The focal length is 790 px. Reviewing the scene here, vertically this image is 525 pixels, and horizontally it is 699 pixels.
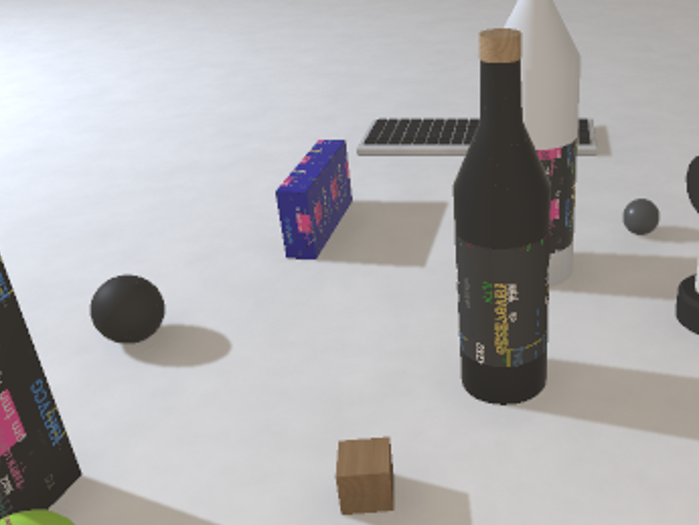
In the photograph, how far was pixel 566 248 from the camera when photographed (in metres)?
0.806

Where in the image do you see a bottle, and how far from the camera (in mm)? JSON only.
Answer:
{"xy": [503, 238], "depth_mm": 583}

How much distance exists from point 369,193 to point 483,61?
1.745 ft

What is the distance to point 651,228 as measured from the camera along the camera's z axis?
0.876 meters

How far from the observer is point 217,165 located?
1224 millimetres

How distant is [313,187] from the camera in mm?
906

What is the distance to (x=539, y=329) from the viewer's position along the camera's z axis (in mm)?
633

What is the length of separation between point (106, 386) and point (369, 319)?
0.818 feet

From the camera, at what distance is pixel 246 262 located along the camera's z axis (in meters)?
0.938

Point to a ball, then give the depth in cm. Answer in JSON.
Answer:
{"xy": [126, 309], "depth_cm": 77.1}

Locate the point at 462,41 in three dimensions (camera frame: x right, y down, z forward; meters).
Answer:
(0.258, -0.501, 1.786)

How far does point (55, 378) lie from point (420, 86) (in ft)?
3.097

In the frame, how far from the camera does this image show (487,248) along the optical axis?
0.591 meters

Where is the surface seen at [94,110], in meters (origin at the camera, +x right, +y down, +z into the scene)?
(-0.457, -0.275, 1.525)

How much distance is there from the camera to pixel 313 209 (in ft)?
2.980

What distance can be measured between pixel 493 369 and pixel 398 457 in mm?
106
